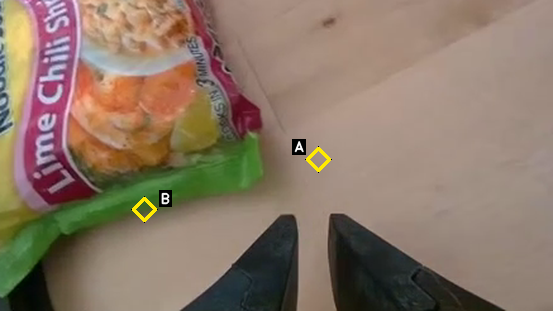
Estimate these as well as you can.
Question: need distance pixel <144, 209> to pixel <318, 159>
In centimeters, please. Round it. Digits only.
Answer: 7

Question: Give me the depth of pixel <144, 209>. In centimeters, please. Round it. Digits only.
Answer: 16

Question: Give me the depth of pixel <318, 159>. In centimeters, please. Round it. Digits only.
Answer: 15

